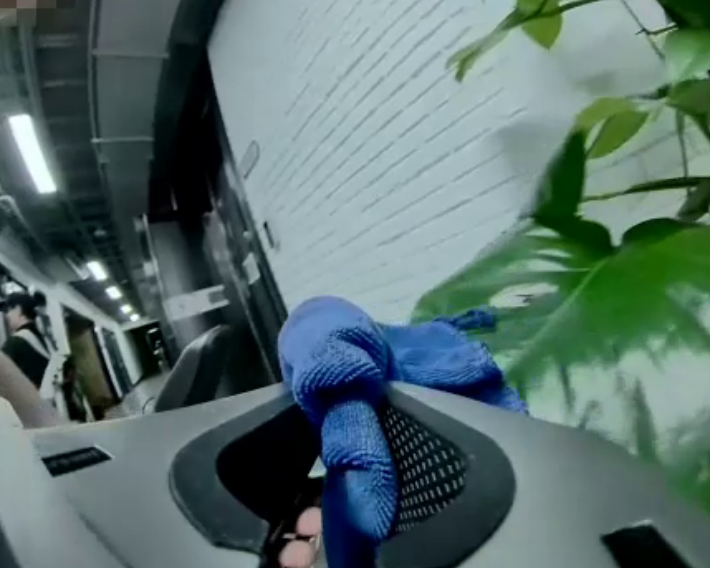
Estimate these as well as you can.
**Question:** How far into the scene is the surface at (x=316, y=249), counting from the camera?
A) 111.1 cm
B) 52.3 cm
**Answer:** A)

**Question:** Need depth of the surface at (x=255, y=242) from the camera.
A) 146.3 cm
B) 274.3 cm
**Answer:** A)

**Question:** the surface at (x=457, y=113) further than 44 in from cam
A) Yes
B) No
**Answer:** B)

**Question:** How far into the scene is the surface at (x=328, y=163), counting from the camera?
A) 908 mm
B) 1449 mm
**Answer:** A)

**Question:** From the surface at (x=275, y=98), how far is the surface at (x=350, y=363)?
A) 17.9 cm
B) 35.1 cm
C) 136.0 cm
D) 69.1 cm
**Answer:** C)

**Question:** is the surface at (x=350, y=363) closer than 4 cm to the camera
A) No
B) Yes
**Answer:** A)

